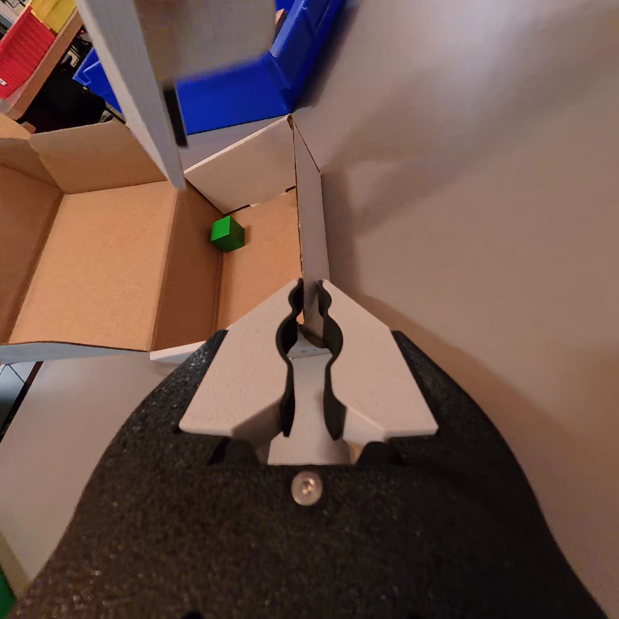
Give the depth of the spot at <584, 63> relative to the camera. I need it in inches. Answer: Approximately 6.1 in.
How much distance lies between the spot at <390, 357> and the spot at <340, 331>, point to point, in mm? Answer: Approximately 20 mm.
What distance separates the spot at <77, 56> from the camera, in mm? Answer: Approximately 1276 mm.
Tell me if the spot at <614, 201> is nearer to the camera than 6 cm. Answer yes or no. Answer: No.
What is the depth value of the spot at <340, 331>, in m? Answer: Approximately 0.097 m.
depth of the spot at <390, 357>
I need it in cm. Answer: Approximately 8.5 cm.
